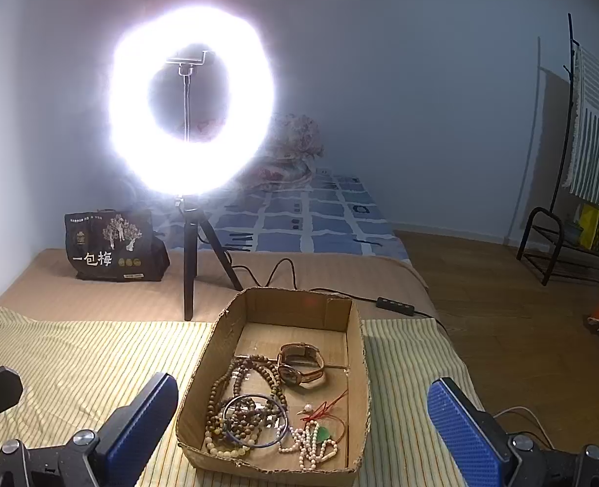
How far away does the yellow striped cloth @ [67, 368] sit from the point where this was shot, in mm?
322 mm
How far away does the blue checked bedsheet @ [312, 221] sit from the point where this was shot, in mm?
937 mm
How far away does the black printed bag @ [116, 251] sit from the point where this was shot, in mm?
535 mm
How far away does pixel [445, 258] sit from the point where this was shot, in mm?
1545 mm
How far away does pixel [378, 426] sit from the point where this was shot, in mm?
290 mm
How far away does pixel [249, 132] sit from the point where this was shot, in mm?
363 mm
